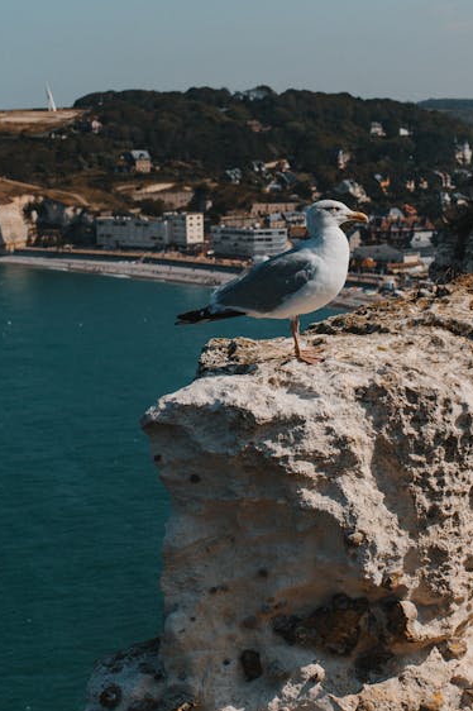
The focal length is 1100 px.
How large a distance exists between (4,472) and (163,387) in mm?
15602

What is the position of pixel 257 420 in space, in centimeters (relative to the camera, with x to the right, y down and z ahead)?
(14, 41, 708)

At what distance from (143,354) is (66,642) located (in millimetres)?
39028

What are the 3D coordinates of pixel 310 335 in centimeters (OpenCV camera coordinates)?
(58, -16, 861)

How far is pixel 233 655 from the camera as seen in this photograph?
753 cm

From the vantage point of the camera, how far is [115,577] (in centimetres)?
2779

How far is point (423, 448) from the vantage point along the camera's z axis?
7270mm

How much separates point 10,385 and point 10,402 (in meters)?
4.72

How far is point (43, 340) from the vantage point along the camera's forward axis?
68066mm

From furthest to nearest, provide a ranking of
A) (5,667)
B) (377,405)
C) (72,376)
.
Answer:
(72,376)
(5,667)
(377,405)

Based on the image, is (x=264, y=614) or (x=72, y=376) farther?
(x=72, y=376)

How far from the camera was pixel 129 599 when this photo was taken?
26320mm

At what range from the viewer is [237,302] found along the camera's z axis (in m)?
7.90

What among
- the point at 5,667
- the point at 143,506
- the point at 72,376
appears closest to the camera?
the point at 5,667

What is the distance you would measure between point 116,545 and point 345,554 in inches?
925

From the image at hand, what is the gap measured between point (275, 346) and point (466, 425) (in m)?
1.69

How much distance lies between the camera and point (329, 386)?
726 cm

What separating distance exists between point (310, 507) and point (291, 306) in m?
1.50

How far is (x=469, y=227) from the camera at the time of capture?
17949 millimetres

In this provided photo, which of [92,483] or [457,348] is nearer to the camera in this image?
[457,348]

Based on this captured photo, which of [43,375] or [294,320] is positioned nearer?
[294,320]

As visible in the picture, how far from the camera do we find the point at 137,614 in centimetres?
2536

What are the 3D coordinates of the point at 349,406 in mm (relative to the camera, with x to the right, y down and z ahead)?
(740, 332, 7190)
